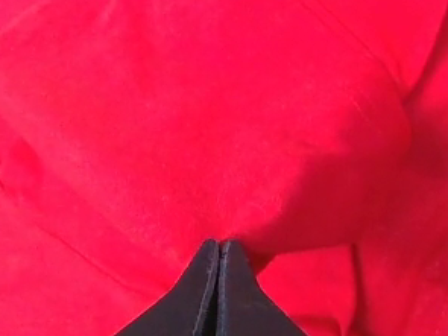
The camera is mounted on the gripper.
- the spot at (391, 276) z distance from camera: 22 centimetres
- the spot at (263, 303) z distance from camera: 10 centimetres
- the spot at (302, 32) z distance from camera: 21 centimetres
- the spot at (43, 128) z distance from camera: 21 centimetres
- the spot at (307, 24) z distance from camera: 21 centimetres
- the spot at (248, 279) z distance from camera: 12 centimetres
